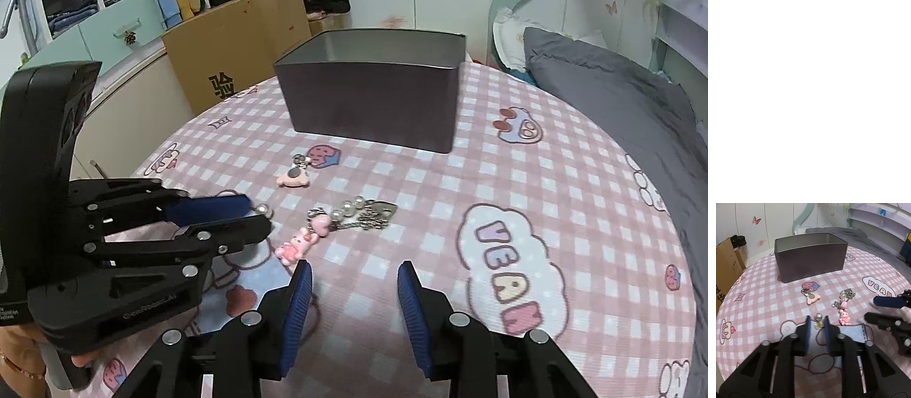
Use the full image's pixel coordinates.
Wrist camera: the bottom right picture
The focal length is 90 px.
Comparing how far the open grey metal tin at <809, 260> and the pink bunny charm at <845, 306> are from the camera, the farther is the open grey metal tin.
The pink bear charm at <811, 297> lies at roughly 14.7 centimetres from the camera.
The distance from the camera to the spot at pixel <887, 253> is 74.9 centimetres.
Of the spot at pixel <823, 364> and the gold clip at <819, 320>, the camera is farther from the gold clip at <819, 320>.
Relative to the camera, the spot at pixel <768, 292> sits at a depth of 15.9 centimetres.
